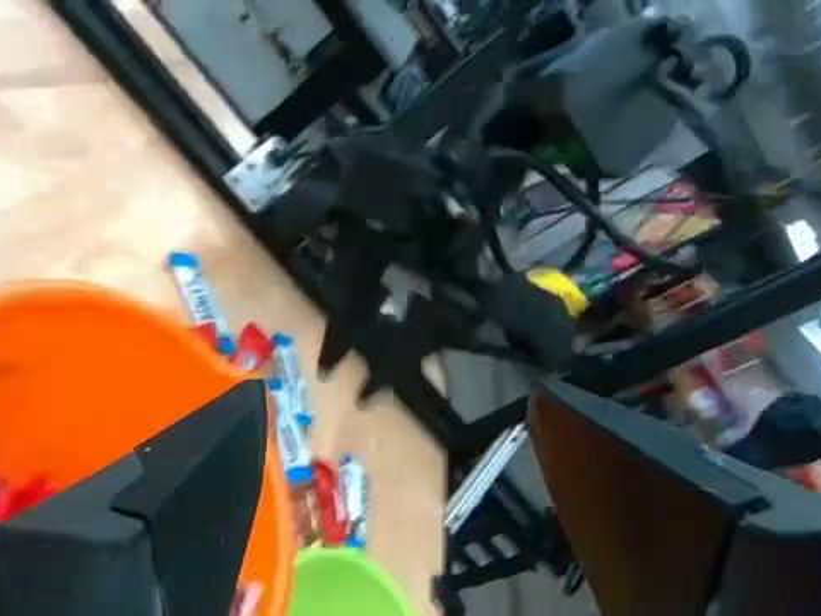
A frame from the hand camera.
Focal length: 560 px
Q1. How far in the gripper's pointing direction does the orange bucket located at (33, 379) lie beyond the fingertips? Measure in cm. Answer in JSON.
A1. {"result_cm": 11.9}

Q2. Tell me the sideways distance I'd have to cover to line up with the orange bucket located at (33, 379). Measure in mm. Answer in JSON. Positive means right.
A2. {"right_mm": -146}

